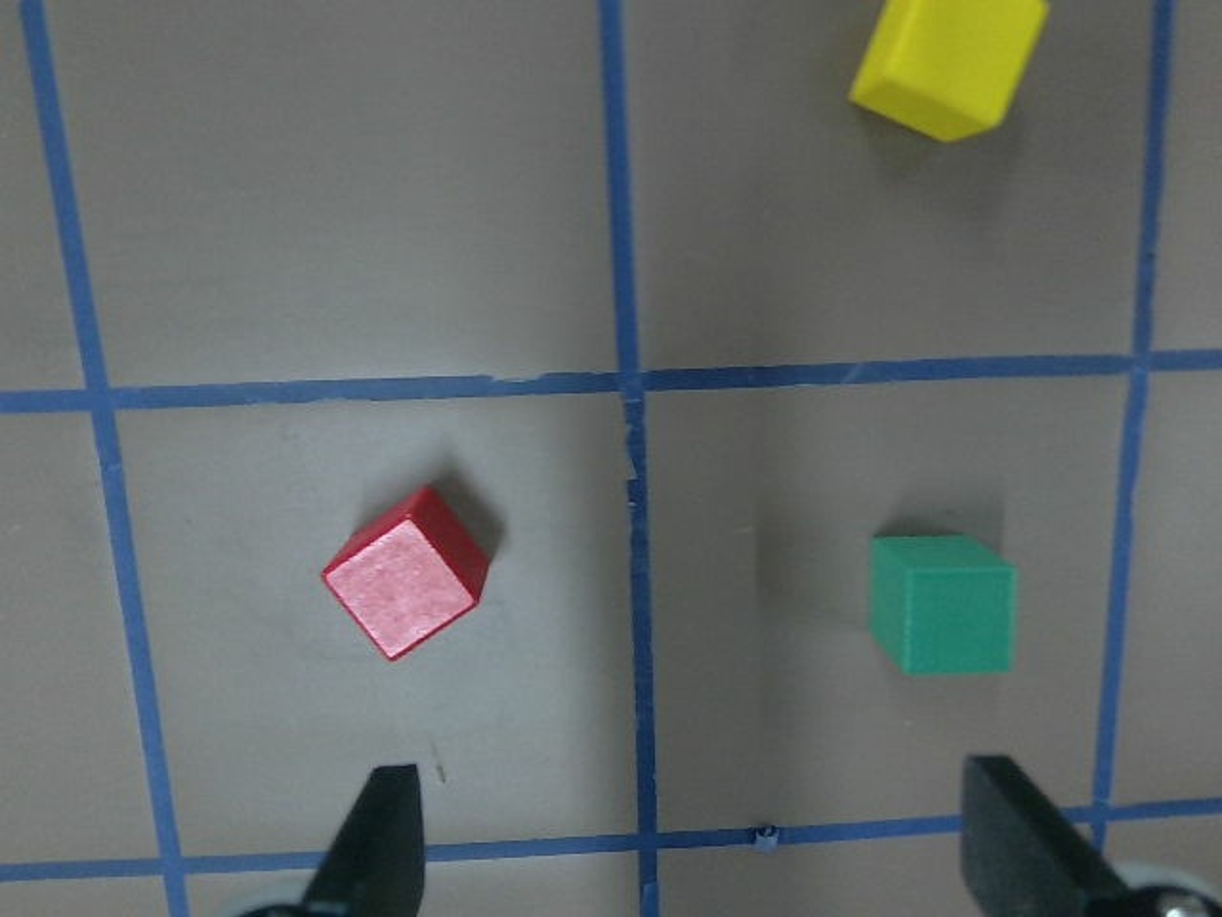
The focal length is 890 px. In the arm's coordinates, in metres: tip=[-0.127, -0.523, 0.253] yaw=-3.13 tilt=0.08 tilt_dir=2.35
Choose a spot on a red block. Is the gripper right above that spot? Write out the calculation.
Red block: at (409, 574)
Where the gripper would land: (614, 488)
Error right in the image ≈ -0.088 m
Error up in the image ≈ -0.023 m
Image right, in the arm's axes = (cos(yaw), sin(yaw)) = (cos(-3.13), sin(-3.13)) = (-1.000, -0.012)
Image up, in the arm's axes = (-sin(yaw), cos(yaw)) = (0.012, -1.000)
Move = error right * image right + error up * image up = -0.088 * (-1.000, -0.012) + (-0.023) * (0.012, -1.000) = (0.088, 0.024) m
Goal = tip + move = (-0.127, -0.523) + (0.088, 0.024) = (-0.039, -0.499) m
Length of the move = sqrt(0.088^2 + 0.024^2) = 0.091 m
Lined up (within 0.02 m)? 0.091 >= 0.02, so no
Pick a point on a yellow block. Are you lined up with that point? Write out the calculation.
Yellow block: at (944, 65)
Where the gripper would land: (614, 488)
Error right in the image ≈ 0.130 m
Error up in the image ≈ 0.174 m
Image right, in the arm's axes = (cos(yaw), sin(yaw)) = (cos(-3.13), sin(-3.13)) = (-1.000, -0.012)
Image up, in the arm's axes = (-sin(yaw), cos(yaw)) = (0.012, -1.000)
Move = error right * image right + error up * image up = 0.130 * (-1.000, -0.012) + 0.174 * (0.012, -1.000) = (-0.128, -0.176) m
Goal = tip + move = (-0.127, -0.523) + (-0.128, -0.176) = (-0.255, -0.699) m
Length of the move = sqrt((-0.128)^2 + (-0.176)^2) = 0.218 m
Lined up (within 0.02 m)? 0.218 >= 0.02, so no
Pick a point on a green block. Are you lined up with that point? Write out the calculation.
Green block: at (944, 593)
Where the gripper would land: (614, 488)
Error right in the image ≈ 0.140 m
Error up in the image ≈ -0.041 m
Image right, in the arm's axes = (cos(yaw), sin(yaw)) = (cos(-3.13), sin(-3.13)) = (-1.000, -0.012)
Image up, in the arm's axes = (-sin(yaw), cos(yaw)) = (0.012, -1.000)
Move = error right * image right + error up * image up = 0.140 * (-1.000, -0.012) + (-0.041) * (0.012, -1.000) = (-0.140, 0.039) m
Goal = tip + move = (-0.127, -0.523) + (-0.140, 0.039) = (-0.267, -0.484) m
Length of the move = sqrt((-0.140)^2 + 0.039^2) = 0.145 m
Lined up (within 0.02 m)? 0.145 >= 0.02, so no
